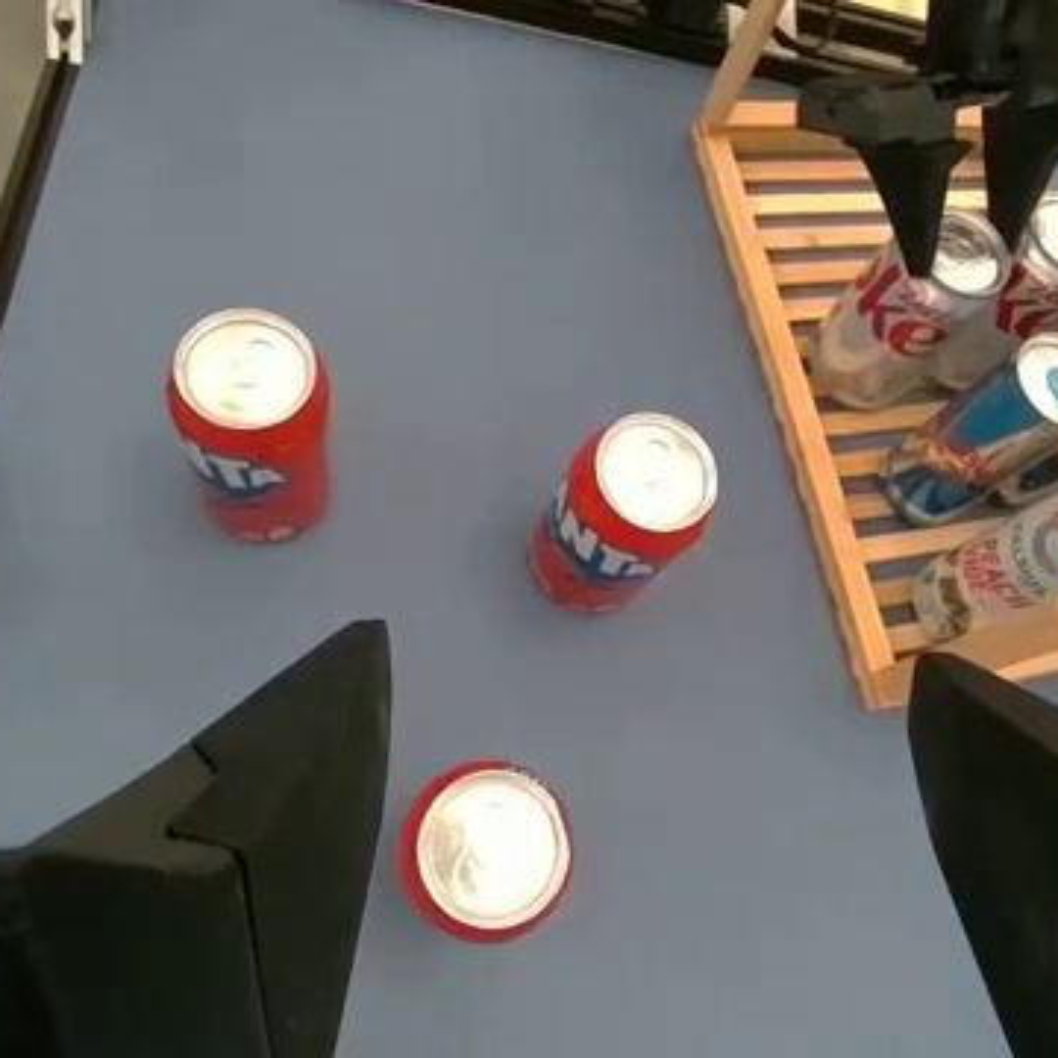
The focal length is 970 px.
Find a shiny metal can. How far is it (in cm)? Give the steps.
Pixel: (897, 318)
Opposite edges: (830, 396), (984, 221)
Span in the image = sqrt((984 - 830)^2 + (396 - 221)^2) = 233 px
Real span: about 12.9 cm
Depth = focal length * real span / span in the image = 970 * 12.9 / 233 = 53.7 cm
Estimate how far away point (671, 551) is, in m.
0.412
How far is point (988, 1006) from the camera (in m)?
0.482
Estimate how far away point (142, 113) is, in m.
0.542
